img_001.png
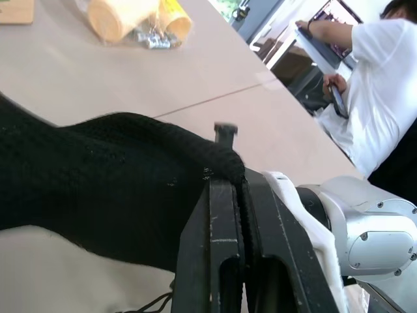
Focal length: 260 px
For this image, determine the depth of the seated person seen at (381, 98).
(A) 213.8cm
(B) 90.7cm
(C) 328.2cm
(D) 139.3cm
(B)
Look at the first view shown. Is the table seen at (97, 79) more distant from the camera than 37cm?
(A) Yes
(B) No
(B)
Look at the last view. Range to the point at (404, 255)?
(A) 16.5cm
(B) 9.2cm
(A)
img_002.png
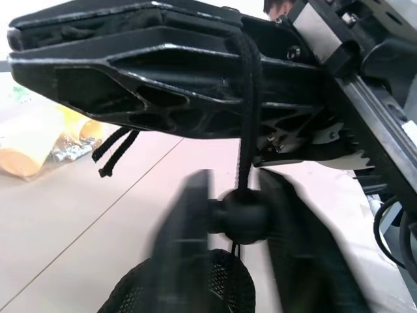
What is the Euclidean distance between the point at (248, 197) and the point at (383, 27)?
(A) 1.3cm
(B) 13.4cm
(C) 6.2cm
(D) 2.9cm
(C)
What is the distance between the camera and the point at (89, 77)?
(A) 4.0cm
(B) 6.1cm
(B)
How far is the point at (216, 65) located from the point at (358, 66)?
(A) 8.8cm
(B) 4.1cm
(B)
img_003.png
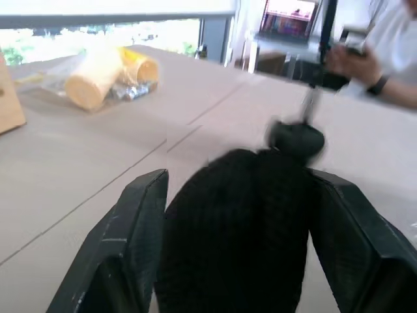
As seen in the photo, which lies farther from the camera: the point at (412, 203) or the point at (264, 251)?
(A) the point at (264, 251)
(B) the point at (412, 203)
(B)
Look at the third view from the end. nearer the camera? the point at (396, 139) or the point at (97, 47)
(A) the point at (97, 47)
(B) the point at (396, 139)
(A)
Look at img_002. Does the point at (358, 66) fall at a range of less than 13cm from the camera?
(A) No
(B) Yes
(B)
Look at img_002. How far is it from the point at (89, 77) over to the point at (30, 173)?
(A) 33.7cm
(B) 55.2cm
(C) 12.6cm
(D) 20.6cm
(A)
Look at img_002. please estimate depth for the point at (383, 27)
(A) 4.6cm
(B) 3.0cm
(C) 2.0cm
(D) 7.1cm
(D)
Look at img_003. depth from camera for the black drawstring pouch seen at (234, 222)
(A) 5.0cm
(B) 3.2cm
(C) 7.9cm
(C)
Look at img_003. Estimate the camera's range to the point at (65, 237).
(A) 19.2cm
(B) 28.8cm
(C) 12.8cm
(A)
